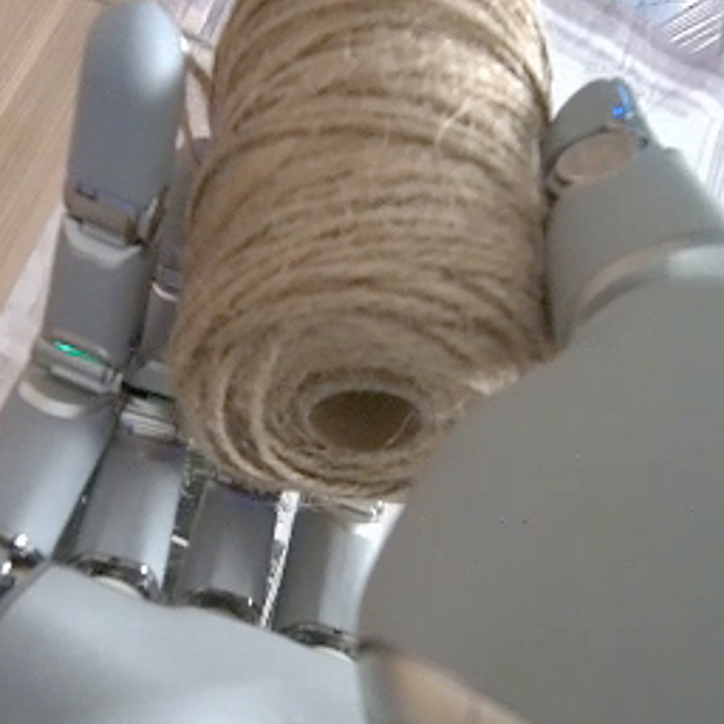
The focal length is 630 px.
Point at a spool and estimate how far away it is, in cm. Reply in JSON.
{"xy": [363, 196], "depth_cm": 8.2}
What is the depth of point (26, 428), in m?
0.098
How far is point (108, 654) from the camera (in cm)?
7.0
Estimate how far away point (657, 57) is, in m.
0.751
